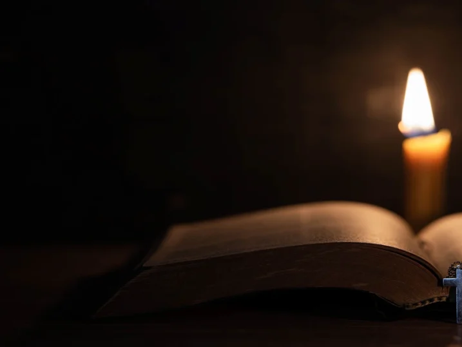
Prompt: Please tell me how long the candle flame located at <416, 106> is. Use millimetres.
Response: roughly 35 millimetres

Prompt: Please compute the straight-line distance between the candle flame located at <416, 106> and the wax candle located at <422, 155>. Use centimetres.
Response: roughly 2.7 centimetres

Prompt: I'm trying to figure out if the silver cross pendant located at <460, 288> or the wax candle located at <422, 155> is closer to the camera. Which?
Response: the silver cross pendant

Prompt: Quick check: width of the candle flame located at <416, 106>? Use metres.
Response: roughly 0.014 metres

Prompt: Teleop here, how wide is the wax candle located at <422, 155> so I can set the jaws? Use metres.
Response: roughly 0.023 metres

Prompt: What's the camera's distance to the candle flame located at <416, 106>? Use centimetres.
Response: roughly 54.8 centimetres

